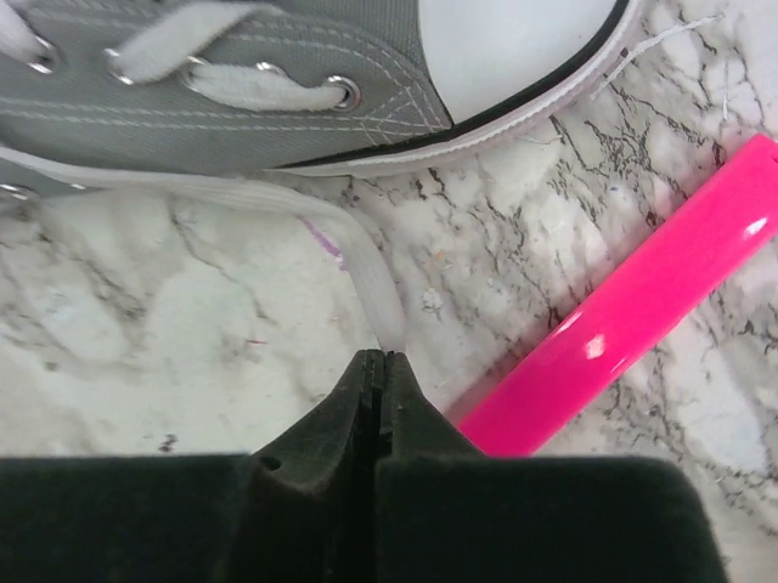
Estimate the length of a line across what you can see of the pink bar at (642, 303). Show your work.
Actual size: about 2.5 cm
Edge pixels: (613, 273), (669, 331)
Size in pixels = sqrt((669 - 613)^2 + (331 - 273)^2) = 81 px
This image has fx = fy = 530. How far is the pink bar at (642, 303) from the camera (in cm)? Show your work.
Distance = focal length * actual size / size in pixels = 530 * 2.5 / 81 = 16.4 cm
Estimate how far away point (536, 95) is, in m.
0.136
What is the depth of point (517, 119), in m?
0.140
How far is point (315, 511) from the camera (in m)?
0.047
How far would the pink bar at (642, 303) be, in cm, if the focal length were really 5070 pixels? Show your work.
Distance = focal length * actual size / size in pixels = 5070 * 2.5 / 81 = 156.5 cm
